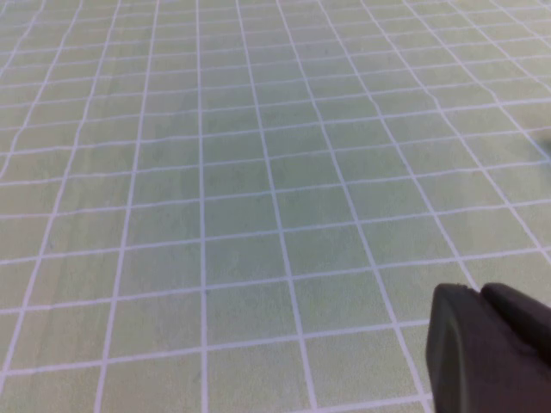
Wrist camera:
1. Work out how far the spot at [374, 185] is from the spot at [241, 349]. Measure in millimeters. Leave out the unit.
160
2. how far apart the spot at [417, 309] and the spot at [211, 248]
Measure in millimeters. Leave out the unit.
129
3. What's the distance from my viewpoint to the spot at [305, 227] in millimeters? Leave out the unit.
336
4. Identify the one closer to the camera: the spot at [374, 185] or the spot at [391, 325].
spot at [391, 325]
